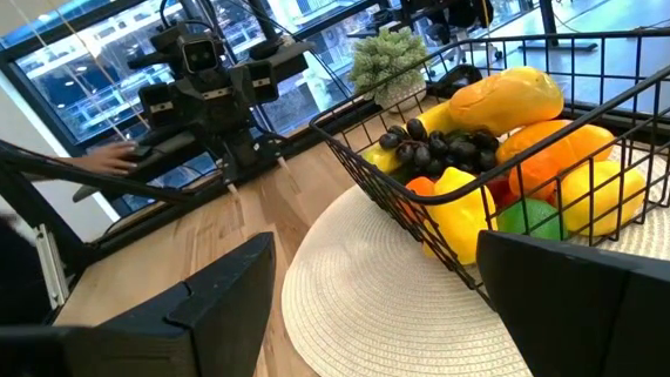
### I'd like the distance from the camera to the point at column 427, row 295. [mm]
319 mm

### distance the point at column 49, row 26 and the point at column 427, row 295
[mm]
3999 mm

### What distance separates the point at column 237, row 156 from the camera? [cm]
73 cm

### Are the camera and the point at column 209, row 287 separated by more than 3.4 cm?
Yes

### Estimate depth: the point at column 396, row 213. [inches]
15 in

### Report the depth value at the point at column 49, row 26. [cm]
314 cm

